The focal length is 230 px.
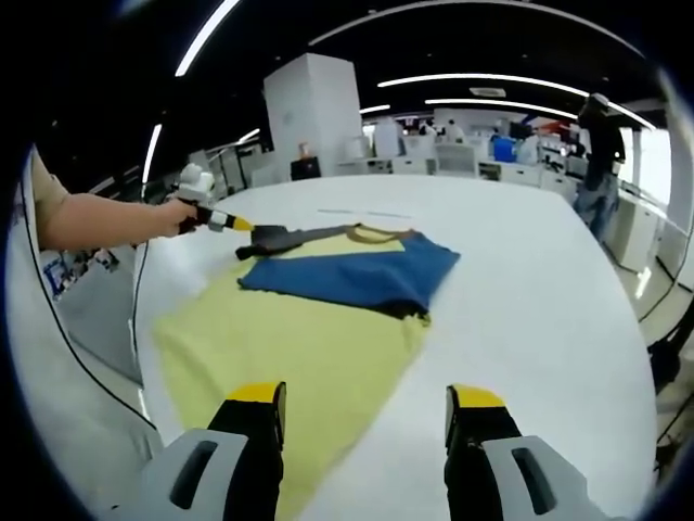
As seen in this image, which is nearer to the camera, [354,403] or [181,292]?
[354,403]

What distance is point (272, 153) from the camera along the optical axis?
3.11 meters

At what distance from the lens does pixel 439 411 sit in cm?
13.9

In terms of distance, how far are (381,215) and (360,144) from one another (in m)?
2.36

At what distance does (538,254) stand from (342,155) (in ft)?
10.02

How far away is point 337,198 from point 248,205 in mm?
516

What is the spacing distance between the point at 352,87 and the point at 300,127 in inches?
43.40

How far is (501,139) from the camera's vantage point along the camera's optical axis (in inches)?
63.93

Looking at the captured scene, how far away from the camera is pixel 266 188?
1.51m

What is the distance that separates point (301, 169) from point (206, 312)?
9.154 ft

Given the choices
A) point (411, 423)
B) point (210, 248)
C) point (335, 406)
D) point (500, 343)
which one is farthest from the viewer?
point (210, 248)

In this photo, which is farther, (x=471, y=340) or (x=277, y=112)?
(x=277, y=112)

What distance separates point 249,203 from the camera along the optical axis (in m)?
1.04

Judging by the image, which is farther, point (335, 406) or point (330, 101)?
point (330, 101)

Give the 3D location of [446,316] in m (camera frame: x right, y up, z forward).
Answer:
(0.090, -0.040, 0.222)

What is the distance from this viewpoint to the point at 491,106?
4115 mm

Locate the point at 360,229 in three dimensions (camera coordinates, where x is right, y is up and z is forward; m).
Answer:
(0.003, 0.094, 0.448)

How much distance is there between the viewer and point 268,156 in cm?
320.6

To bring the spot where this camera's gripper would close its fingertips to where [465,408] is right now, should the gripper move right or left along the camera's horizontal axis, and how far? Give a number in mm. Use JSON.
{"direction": "right", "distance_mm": 32}

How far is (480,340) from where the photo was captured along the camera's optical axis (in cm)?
18.7

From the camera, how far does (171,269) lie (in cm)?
46.6

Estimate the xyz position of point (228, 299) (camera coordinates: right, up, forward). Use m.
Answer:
(-0.196, -0.033, 0.305)

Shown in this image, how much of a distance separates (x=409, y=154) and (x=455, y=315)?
8.074 feet

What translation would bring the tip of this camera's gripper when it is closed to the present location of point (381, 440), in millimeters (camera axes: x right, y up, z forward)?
(4, -56, 0)

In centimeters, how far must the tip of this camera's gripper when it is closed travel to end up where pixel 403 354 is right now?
7.0

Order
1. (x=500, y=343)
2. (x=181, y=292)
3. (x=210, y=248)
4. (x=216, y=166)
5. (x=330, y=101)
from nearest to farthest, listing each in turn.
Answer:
(x=500, y=343) < (x=181, y=292) < (x=210, y=248) < (x=330, y=101) < (x=216, y=166)

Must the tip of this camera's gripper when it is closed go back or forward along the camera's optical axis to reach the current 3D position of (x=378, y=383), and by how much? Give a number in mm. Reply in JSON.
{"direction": "forward", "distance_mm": 41}
